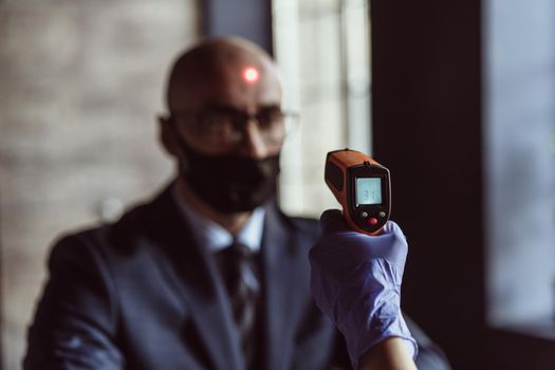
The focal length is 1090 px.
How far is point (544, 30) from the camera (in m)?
1.790
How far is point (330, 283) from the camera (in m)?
0.907
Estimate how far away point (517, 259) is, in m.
1.802
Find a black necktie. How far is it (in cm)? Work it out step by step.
Location: (241, 292)
Opposite edges: (234, 242), (252, 363)
Size in the image = sqrt((252 - 234)^2 + (363 - 242)^2) = 122 px
True size: about 15.7 cm
Distance = focal length * true size / size in the image = 1090 * 15.7 / 122 = 140.3 cm
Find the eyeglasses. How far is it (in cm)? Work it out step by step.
Location: (236, 125)
Opposite edges: (173, 117), (295, 125)
Size in the image = sqrt((295 - 173)^2 + (125 - 117)^2) = 122 px
True size: about 15.0 cm
Distance = focal length * true size / size in the image = 1090 * 15.0 / 122 = 134.0 cm
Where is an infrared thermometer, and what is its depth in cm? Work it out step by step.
Location: (359, 189)
Opposite edges: (339, 150), (378, 233)
Size in the image = sqrt((378 - 339)^2 + (233 - 150)^2) = 92 px
True size: about 7.2 cm
Distance = focal length * true size / size in the image = 1090 * 7.2 / 92 = 85.3 cm
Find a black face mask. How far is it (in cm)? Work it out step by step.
Location: (230, 180)
Opposite edges: (180, 169), (275, 187)
Size in the image = sqrt((275 - 180)^2 + (187 - 169)^2) = 97 px
True size: about 12.0 cm
Distance = focal length * true size / size in the image = 1090 * 12.0 / 97 = 134.8 cm
